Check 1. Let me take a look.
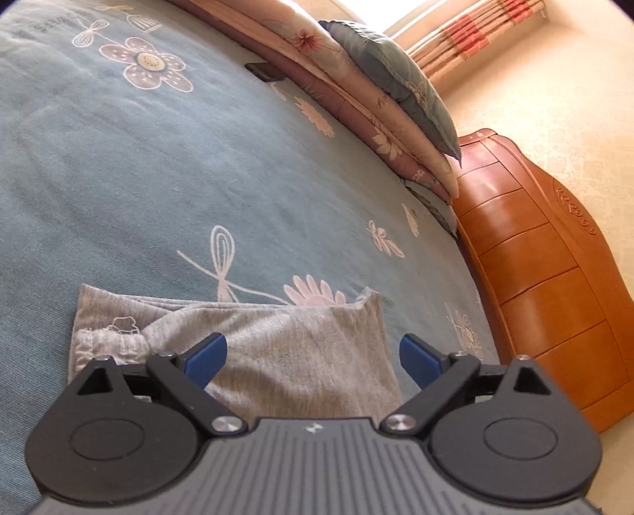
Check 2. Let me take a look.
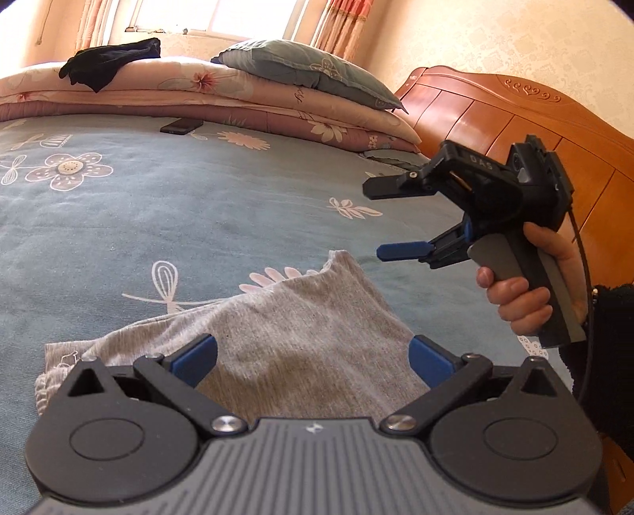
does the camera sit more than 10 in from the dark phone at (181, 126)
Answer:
Yes.
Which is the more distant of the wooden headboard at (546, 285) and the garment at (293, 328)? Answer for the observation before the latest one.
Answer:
wooden headboard
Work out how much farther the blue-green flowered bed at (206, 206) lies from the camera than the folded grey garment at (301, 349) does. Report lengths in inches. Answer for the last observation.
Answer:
7.9
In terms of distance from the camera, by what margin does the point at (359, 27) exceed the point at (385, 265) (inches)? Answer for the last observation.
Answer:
53.8
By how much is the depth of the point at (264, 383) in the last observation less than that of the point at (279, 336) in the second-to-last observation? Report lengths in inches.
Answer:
1.3
